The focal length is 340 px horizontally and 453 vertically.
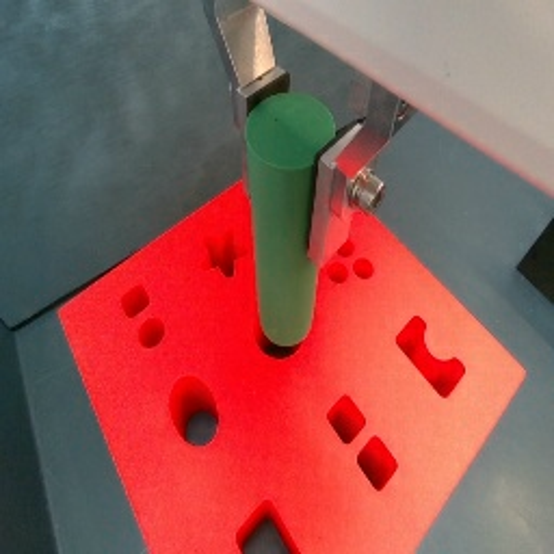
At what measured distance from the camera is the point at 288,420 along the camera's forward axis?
0.675 ft

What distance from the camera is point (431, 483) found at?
0.625 ft

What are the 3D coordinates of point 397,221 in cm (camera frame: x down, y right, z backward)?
(-4.4, 13.0, -34.7)

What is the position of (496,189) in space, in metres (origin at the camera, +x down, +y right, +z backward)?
(-0.075, 0.249, -0.370)

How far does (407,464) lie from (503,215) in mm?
262

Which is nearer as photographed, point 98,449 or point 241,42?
point 241,42

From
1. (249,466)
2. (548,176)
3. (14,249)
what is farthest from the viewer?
(14,249)

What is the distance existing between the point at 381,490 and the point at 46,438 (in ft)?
0.775

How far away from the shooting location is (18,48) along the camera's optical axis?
10.48 inches

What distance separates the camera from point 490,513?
0.228m

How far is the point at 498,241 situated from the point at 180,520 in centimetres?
34.2

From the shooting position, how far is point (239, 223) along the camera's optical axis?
277 mm

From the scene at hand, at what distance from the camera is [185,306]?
0.242 meters

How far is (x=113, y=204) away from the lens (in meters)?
0.308

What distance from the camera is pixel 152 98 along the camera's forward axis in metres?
0.311

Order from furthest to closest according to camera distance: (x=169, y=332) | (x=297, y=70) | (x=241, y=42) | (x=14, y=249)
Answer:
(x=297, y=70)
(x=14, y=249)
(x=169, y=332)
(x=241, y=42)

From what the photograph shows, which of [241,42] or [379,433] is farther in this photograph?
[379,433]

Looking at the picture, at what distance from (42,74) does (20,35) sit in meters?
0.023

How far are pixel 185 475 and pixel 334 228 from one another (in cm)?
13.9

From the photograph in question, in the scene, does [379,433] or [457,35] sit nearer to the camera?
[457,35]

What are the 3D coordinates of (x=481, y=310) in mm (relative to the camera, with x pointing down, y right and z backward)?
(21, 188, -300)

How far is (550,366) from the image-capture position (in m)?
0.277

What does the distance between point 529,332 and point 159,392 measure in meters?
0.305
